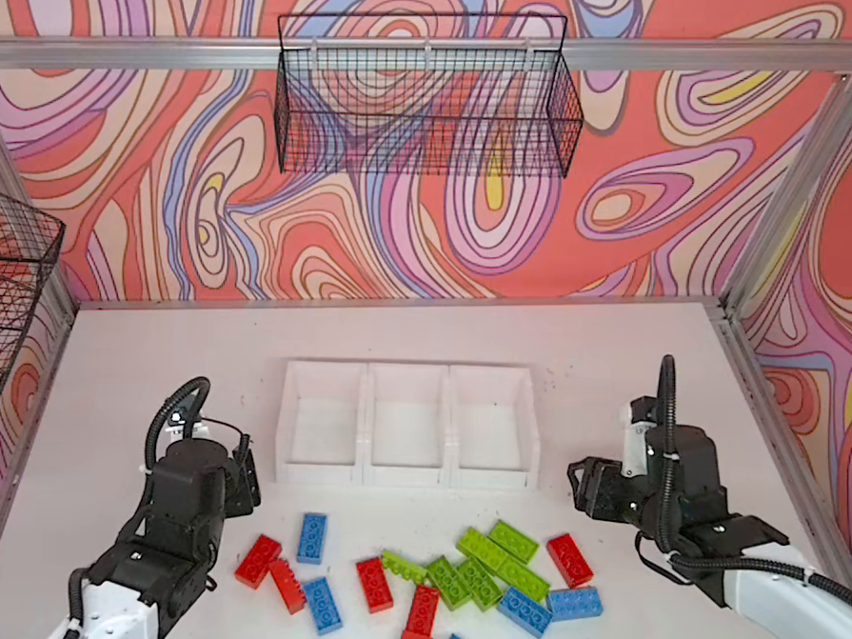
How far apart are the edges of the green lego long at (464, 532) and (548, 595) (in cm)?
13.1
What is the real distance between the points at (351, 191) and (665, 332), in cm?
62.6
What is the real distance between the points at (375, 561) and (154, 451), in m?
0.393
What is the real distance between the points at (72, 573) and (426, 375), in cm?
59.8
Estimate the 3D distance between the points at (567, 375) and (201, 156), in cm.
67.6
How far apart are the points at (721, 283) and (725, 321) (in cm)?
7.2
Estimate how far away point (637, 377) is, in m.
1.141
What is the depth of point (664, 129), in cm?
105.4
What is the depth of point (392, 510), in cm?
98.1
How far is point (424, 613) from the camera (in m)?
0.870
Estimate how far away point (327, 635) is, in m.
0.864
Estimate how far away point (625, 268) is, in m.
1.246
